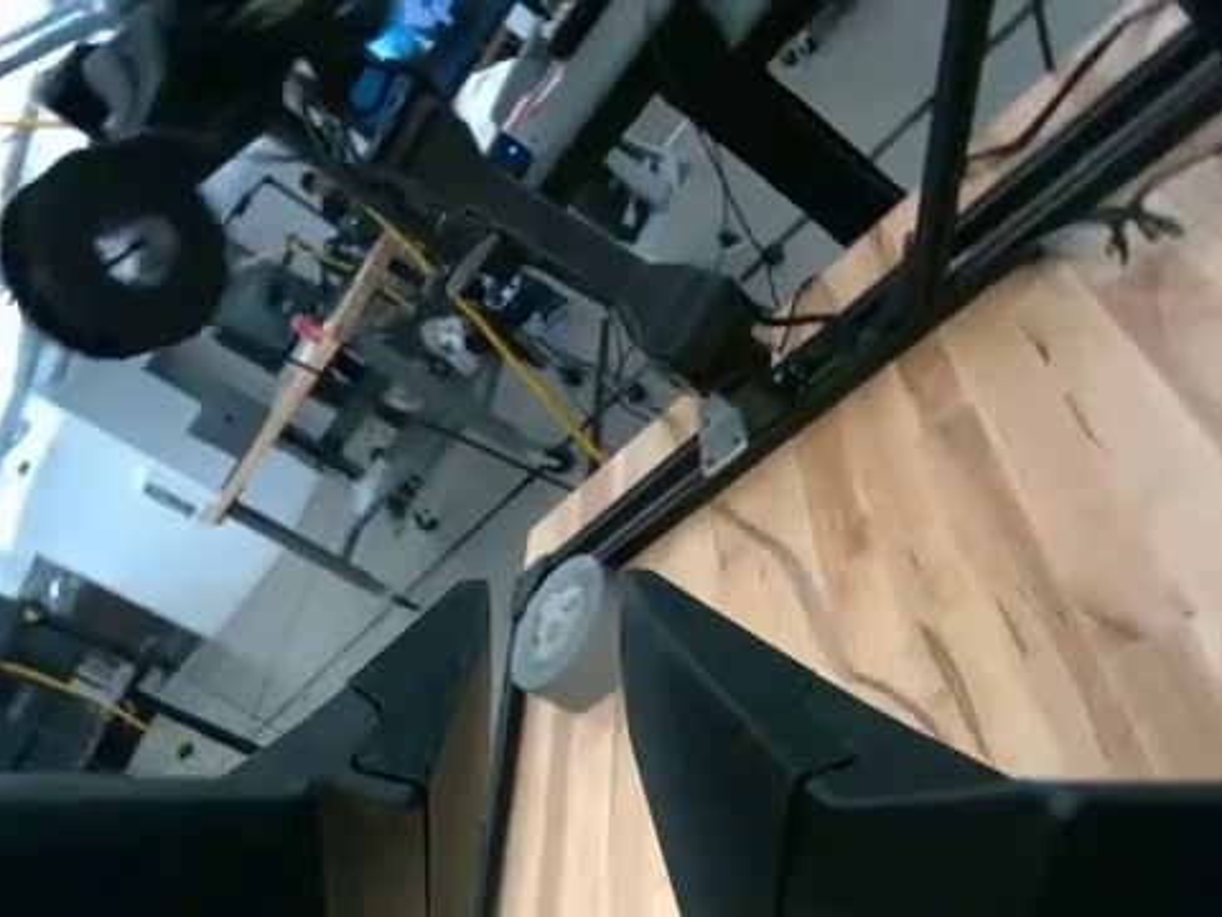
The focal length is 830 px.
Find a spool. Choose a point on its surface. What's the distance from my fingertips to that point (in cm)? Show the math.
Where the fingertips would meet: pixel (569, 610), depth: about 11.0 cm
Spool: pixel (563, 653), depth: about 71.9 cm
Ahead = object depth - fingertip depth = 71.9 - 11.0 = 60.9 cm
Right of the fingertips: about 5.2 cm
Down from the fingertips: about 14.4 cm
Distance = sqrt(ahead^2 + right^2 + down^2) = sqrt(60.9^2 + 5.2^2 + 14.4^2) = 62.8 cm
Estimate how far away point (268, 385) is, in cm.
364.0
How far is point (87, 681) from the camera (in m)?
2.565
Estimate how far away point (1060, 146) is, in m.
0.558
